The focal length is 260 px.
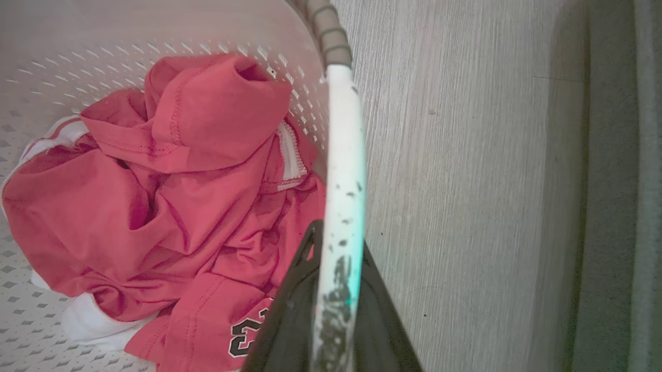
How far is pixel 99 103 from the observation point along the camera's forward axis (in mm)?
186

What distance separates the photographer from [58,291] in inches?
6.89

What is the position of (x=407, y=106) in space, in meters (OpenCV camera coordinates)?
(0.082, -0.083, 0.268)

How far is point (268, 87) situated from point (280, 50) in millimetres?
19

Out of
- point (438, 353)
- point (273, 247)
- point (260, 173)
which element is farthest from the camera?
point (438, 353)

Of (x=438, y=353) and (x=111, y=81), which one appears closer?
(x=111, y=81)

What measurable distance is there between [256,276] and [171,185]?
8.4cm

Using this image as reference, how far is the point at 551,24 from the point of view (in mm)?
260

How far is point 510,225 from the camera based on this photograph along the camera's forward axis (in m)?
0.242

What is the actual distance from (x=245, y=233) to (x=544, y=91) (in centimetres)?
31.3

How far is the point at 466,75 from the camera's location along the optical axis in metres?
0.265

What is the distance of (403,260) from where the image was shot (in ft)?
0.817

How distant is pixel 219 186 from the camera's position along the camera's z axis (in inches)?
6.36

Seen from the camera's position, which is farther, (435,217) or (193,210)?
(435,217)

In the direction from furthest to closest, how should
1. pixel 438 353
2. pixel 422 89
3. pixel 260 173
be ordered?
pixel 422 89 → pixel 438 353 → pixel 260 173

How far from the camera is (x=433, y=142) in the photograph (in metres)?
0.261

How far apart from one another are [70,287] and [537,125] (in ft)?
1.374

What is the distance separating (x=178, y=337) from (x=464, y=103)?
312 mm

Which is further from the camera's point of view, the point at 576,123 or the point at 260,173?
the point at 576,123

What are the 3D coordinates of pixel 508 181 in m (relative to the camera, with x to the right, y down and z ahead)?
(0.174, -0.003, 0.247)

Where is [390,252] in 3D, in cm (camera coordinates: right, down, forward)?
(6.0, 6.7, 25.2)

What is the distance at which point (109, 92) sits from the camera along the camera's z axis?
186mm

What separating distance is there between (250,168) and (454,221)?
198 millimetres
